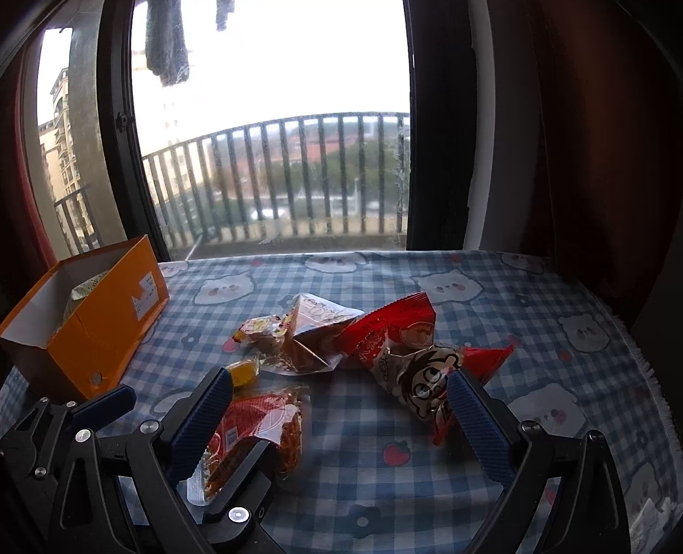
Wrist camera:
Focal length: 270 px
Check whether the distance from the camera to the spot at (139, 398) exceeds 20 inches. True or false?
Answer:
False
closest to cam between the spot at (298, 279) and the spot at (400, 462)?
Answer:
The spot at (400, 462)
Determine the distance from the spot at (298, 279) to the spot at (361, 142).
Answer:
~14.1 inches
Please tell me whether the spot at (168, 282) or the spot at (381, 515) is farther from the camera.
Answer:
The spot at (168, 282)
In this picture, how far from the camera is the spot at (361, 142)?
Answer:
~21.8 inches
What's the depth of the spot at (308, 82) in this frame?
Answer:
~18.8 inches
